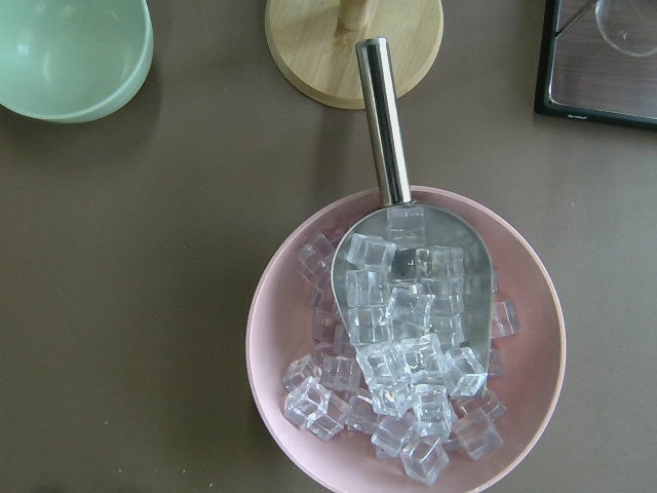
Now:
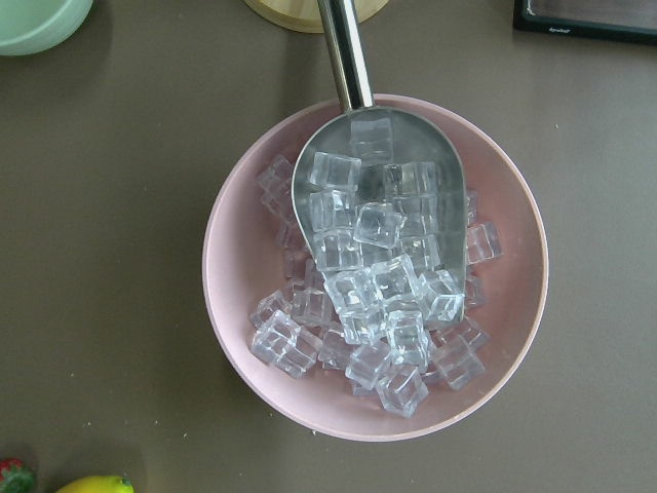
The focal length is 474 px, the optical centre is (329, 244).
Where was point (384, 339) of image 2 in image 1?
[410, 410]
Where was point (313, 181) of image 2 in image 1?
[349, 259]
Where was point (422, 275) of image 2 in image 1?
[448, 352]
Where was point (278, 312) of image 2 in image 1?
[311, 379]
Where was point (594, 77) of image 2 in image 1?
[608, 160]
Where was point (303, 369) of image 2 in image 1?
[330, 432]
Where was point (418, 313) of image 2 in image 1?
[443, 388]
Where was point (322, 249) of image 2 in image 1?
[356, 323]
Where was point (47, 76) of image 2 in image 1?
[99, 139]
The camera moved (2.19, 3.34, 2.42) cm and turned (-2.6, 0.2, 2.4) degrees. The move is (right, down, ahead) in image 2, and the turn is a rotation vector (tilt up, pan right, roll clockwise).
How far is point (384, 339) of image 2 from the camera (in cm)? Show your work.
Same point in image 1: (410, 410)
Lens distortion: small
With the camera's turn undone = (410, 410) rotated by (2.6, -0.2, -2.4) degrees = (413, 383)
Disparity in y = 383 - 339 = 44 px
Pixels from centre = 383 - 244 = 139 px
Depth = (focal length × move down - pixels from centre × move ahead) / disparity = (474 × 3.34 - 139 × 2.42) / 44 = (1583.16 - 336.38) / 44 = 1246.78 / 44 = 28.3 cm
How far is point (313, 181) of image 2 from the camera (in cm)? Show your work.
Same point in image 1: (349, 259)
Lens distortion: small
With the camera's turn undone = (349, 259) rotated by (2.6, -0.2, -2.4) degrees = (347, 237)
Disparity in y = 237 - 181 = 56 px
Pixels from centre = 237 - 244 = -7 px
Depth = (focal length × move down - pixels from centre × move ahead) / disparity = (474 × 3.34 - (-7) × 2.42) / 56 = (1583.16 - (-16.94)) / 56 = 1600.1 / 56 = 28.6 cm
